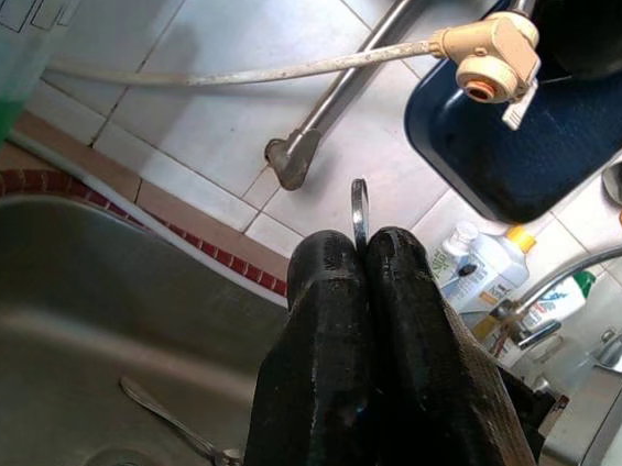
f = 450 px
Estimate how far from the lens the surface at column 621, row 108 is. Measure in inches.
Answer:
Roughly 19.8 in from the viewpoint.
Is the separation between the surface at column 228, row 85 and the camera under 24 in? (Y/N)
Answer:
Y
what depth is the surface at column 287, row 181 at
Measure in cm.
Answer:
The depth is 45.0 cm.
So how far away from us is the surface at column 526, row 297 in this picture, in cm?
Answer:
About 70.4 cm from the camera.
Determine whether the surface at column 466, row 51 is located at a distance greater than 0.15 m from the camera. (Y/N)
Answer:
Y
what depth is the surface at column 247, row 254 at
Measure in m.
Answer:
Approximately 0.510 m.
